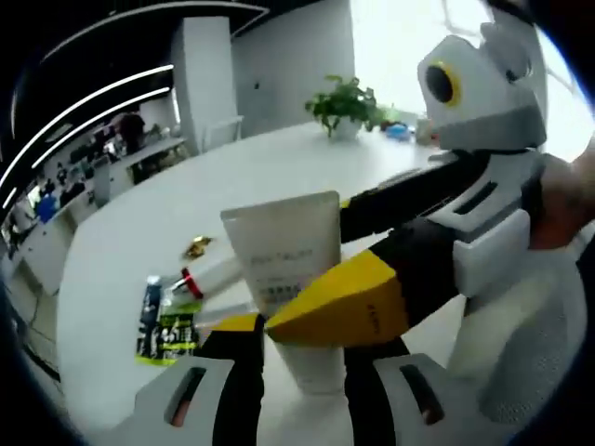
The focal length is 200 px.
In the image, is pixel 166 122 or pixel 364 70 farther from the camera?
pixel 166 122

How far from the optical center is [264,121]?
3.047 m

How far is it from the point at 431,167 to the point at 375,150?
2.457ft

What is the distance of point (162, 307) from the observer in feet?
0.726

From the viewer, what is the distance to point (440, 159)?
0.334 ft

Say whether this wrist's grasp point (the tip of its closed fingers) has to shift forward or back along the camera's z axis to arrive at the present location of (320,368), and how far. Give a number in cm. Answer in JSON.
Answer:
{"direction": "back", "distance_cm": 1.9}

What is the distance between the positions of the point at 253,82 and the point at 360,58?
1879 millimetres

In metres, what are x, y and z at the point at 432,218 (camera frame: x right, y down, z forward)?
(0.048, -0.001, 0.061)

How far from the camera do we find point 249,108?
3046 mm

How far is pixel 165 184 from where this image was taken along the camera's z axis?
0.644 meters

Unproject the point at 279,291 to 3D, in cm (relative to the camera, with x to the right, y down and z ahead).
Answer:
(-1.1, 3.3, 9.1)

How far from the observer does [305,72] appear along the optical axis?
2165 millimetres

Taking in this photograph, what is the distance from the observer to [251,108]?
3036 mm

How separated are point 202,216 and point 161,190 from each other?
35.2cm

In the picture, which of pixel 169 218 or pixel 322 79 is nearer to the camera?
pixel 169 218

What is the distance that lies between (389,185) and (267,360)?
0.683ft

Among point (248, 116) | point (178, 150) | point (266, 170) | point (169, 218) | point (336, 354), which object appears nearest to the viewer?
point (336, 354)

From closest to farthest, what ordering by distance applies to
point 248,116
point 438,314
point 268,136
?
point 438,314 → point 268,136 → point 248,116

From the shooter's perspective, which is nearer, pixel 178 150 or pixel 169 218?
pixel 169 218

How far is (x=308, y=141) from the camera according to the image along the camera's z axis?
908mm

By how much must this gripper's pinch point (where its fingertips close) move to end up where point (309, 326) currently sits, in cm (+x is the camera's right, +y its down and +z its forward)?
(0.5, -1.7, -6.6)

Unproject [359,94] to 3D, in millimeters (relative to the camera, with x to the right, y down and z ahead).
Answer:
(269, -604, 764)

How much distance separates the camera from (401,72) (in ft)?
4.961

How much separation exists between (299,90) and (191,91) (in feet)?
4.996

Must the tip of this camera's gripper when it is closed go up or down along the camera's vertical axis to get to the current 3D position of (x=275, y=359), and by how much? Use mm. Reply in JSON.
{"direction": "down", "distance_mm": 100}

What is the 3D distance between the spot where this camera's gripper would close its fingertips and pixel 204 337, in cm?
16.8

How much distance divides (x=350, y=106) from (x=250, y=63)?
3.029 m
